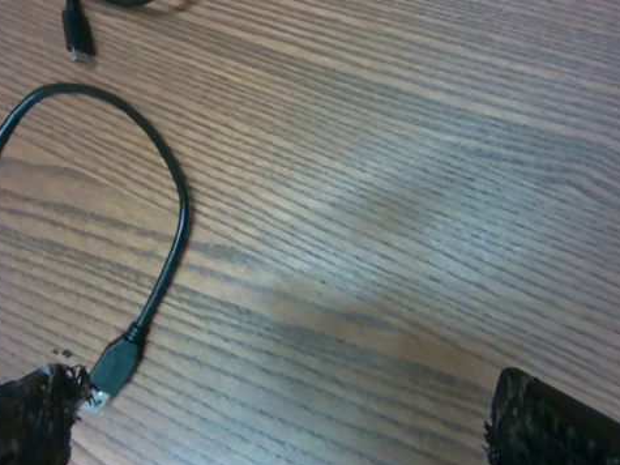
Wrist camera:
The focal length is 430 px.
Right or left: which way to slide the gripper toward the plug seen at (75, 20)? left
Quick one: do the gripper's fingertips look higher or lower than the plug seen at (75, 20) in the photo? lower
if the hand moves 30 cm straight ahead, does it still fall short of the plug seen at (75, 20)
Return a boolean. false
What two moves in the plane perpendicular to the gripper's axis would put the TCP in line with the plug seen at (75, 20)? left: 11.5 cm; up: 8.1 cm
